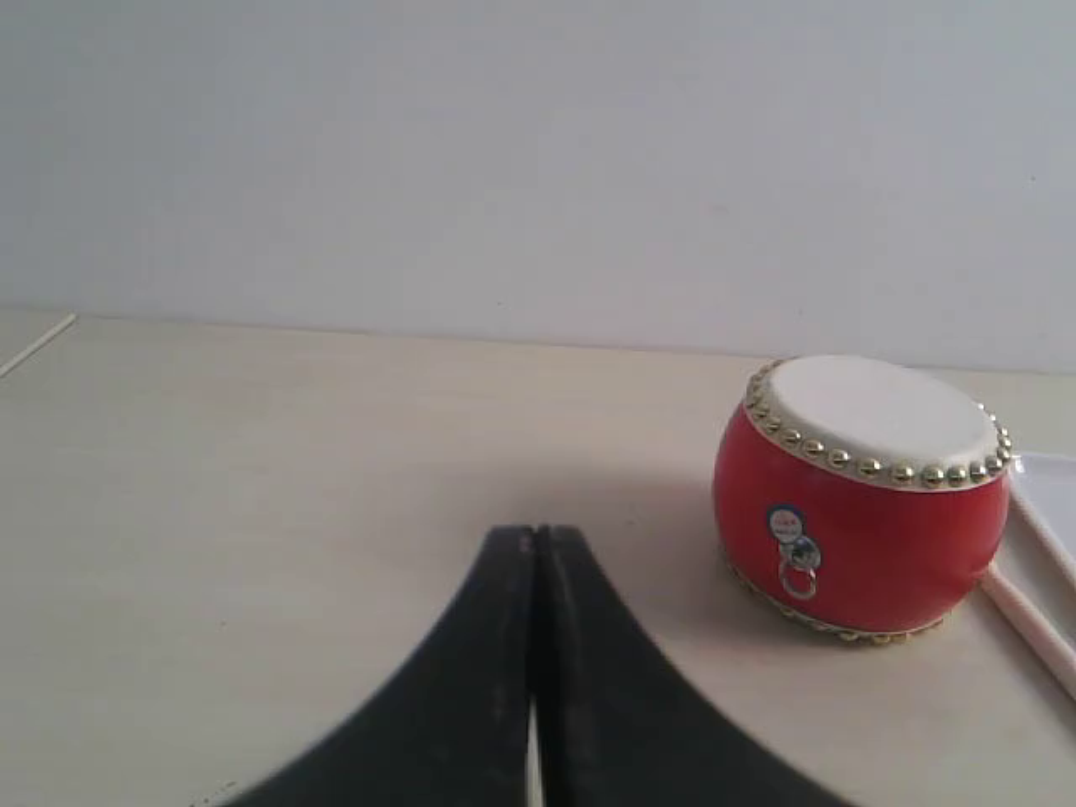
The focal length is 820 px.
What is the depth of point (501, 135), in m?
0.614
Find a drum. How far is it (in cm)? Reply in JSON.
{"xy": [858, 498], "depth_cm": 36.6}
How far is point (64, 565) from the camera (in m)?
0.421
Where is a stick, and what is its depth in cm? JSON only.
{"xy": [1029, 627], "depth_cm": 42.2}
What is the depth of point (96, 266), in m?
0.669
